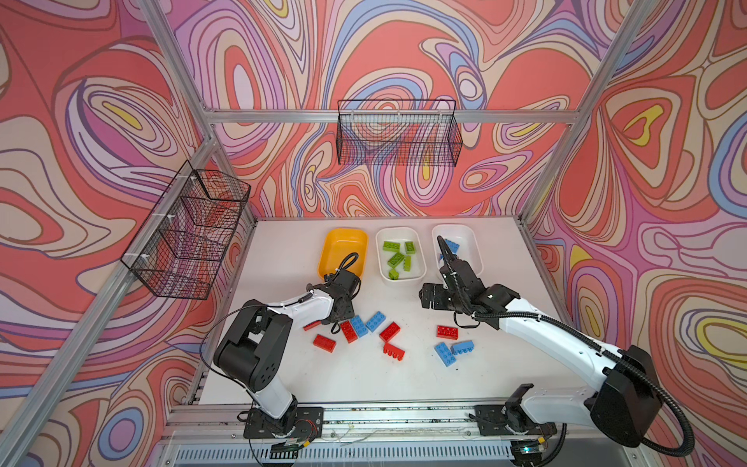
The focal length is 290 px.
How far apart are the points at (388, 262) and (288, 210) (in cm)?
51.9
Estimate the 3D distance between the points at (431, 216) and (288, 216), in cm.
64.5
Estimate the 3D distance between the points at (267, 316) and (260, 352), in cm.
7.0
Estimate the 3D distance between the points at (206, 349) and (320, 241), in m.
0.515
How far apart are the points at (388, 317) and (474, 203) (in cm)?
65.4
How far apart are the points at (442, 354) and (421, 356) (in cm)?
6.4
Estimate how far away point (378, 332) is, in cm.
90.9
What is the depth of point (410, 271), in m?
1.067
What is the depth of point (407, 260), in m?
1.085
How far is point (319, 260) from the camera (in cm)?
102.2
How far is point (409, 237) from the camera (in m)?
1.124
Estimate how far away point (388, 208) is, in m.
1.262
